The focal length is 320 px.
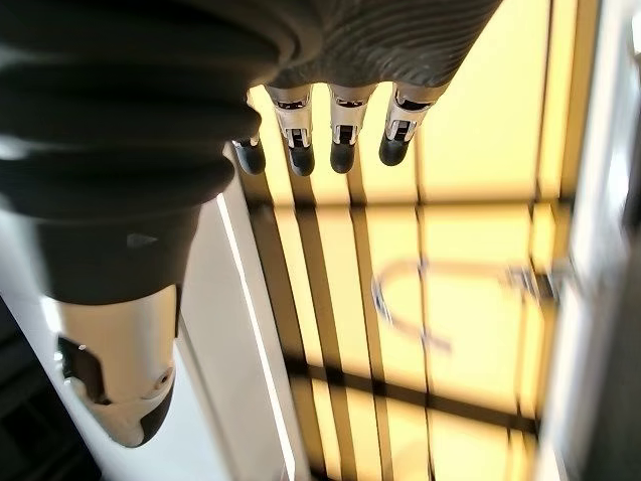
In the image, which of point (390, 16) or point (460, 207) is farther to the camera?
point (460, 207)

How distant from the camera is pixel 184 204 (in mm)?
75

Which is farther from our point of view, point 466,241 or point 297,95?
point 466,241

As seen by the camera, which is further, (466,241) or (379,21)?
(466,241)

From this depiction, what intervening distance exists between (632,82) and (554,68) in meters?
0.219

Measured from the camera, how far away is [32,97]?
0.166ft

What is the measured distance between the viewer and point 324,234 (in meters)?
0.936

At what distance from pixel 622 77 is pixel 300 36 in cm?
60.2

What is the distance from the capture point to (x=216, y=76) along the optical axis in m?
0.064

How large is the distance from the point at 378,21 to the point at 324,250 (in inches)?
34.47

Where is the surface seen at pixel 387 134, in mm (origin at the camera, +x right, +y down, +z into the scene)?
(31, -49, 153)

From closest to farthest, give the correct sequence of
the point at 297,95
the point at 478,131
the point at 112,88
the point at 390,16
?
1. the point at 112,88
2. the point at 390,16
3. the point at 297,95
4. the point at 478,131

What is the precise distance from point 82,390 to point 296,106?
0.133 m

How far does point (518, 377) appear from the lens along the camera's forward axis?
84.6 cm

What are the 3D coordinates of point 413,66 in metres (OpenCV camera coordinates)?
(0.026, -0.050, 0.096)

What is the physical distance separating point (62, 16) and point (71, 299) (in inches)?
2.42

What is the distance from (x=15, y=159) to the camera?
2.23 inches

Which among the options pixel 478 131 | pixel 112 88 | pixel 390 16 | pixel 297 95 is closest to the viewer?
pixel 112 88

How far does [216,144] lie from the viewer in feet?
0.241

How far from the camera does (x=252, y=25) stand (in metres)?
0.061

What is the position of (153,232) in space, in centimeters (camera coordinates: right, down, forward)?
(-4.0, -0.2, 7.4)

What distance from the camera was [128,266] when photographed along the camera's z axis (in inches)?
2.98

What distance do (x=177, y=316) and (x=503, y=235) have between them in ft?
2.650
